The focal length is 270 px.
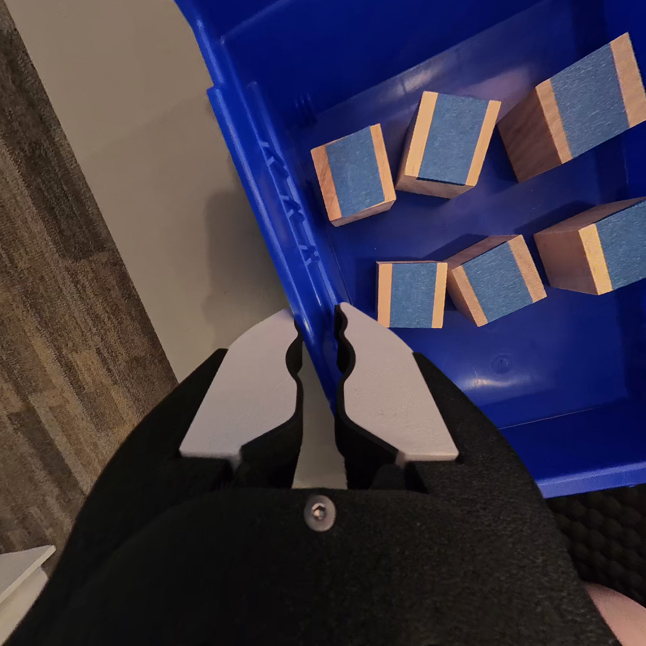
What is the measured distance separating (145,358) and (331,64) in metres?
1.238

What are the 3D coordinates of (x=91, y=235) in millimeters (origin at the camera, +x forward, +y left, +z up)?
(1000, 856, 323)

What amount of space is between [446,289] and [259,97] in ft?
0.516

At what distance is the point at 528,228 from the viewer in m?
0.179

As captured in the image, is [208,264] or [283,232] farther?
[208,264]

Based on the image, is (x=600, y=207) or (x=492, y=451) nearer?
(x=492, y=451)

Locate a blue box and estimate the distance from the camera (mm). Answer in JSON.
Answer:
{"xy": [279, 209], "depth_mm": 118}

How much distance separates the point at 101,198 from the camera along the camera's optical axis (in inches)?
8.29

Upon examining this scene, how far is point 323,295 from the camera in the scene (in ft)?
0.479

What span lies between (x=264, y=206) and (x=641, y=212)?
18.6cm

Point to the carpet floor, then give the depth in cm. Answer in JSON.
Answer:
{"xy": [52, 279], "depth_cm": 106.7}

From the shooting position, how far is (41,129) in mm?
927

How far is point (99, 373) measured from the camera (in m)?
1.150

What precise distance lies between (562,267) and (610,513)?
19.4 cm

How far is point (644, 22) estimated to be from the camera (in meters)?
0.134

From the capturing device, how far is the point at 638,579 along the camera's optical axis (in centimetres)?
21.5

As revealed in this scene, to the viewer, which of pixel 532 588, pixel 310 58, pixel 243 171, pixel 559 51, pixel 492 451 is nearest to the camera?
pixel 532 588

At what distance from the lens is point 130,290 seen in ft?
3.393

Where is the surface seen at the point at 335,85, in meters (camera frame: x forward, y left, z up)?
(0.156, -0.007, 0.137)
